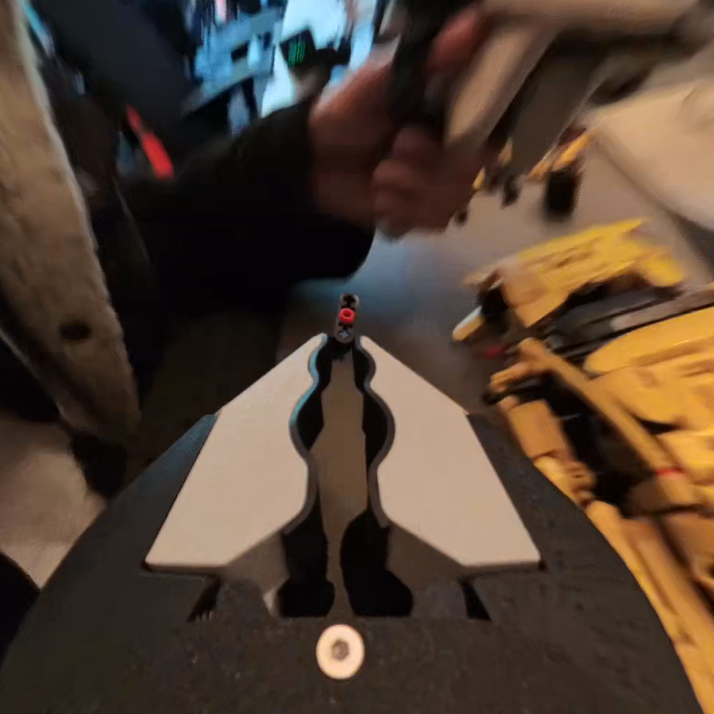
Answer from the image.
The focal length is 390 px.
**I'm trying to tell which is farther from the camera, point (569, 226) or point (588, 306).
A) point (569, 226)
B) point (588, 306)**
A

**dist point (425, 43) to point (588, 306)?
A) 13cm
B) 7cm**
A

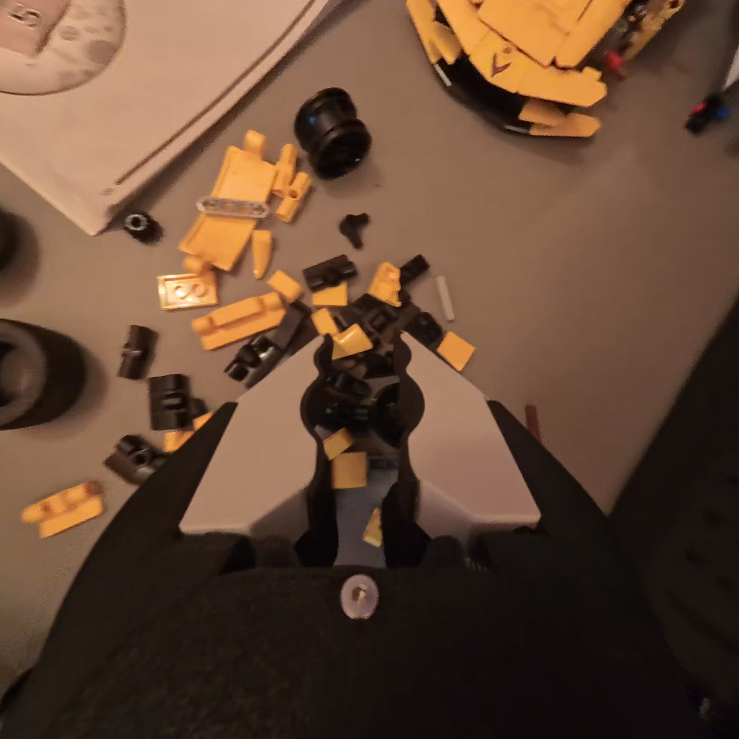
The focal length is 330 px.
**dist point (38, 44) to point (259, 557)?
A) 9cm
B) 17cm
C) 12cm
D) 24cm**
D

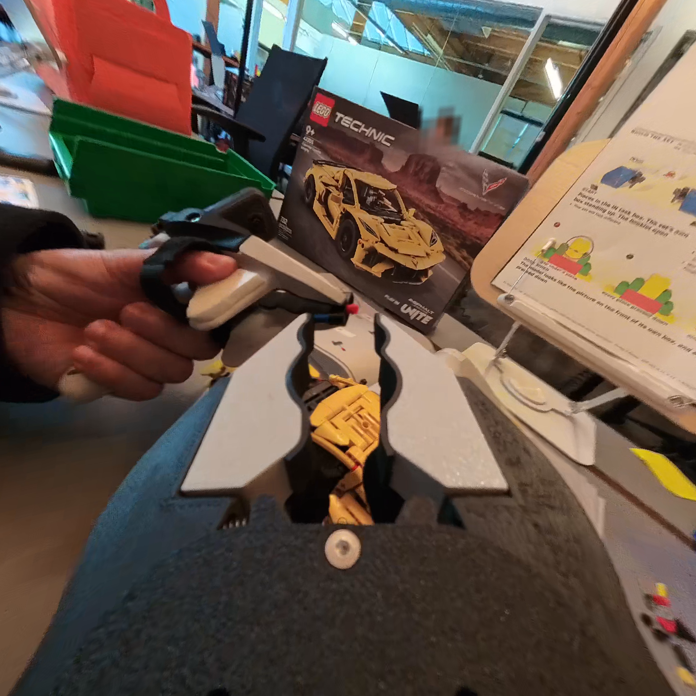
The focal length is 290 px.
**dist point (28, 484) to point (399, 20)?
A) 578cm
B) 1057cm
C) 316cm
D) 1933cm**
A

